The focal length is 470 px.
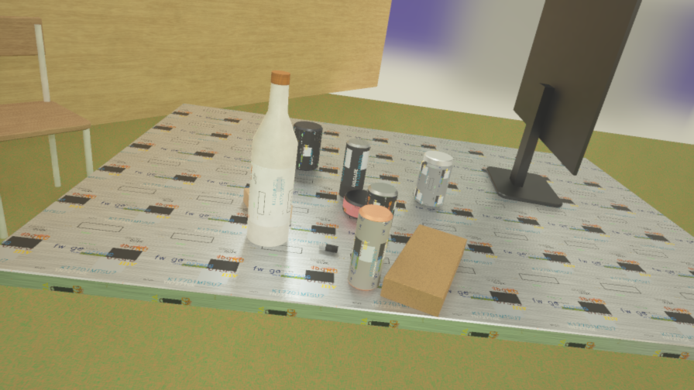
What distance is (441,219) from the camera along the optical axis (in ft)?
3.40

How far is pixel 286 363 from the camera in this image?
62.49 inches

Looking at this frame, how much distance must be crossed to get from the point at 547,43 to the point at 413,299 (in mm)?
909

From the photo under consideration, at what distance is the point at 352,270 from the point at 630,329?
464 mm

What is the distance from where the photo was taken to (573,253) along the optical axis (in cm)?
97.7

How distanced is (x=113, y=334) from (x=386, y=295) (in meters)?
1.25

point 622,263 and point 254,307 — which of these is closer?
point 254,307

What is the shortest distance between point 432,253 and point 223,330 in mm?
1121

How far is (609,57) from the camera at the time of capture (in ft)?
2.94

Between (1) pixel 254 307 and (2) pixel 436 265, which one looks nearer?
(1) pixel 254 307

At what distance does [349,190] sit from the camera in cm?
104.0

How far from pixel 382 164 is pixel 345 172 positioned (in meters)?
0.29

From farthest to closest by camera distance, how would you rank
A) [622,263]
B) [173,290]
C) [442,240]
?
[622,263] → [442,240] → [173,290]

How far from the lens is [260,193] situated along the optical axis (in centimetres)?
79.1

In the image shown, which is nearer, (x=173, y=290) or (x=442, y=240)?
(x=173, y=290)

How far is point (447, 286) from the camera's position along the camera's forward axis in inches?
28.81

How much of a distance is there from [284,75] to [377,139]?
80.0 cm

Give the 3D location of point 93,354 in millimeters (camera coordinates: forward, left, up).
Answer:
(1507, 819, -514)

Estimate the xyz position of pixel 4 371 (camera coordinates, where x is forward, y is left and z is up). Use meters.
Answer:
(1.400, 1.028, -0.531)

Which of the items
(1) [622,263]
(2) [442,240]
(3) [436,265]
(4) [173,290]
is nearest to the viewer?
(4) [173,290]

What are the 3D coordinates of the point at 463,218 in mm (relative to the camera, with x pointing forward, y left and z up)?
(1056, -264, -53)

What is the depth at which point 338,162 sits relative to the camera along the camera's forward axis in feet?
4.17

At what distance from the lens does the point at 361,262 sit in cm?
73.0
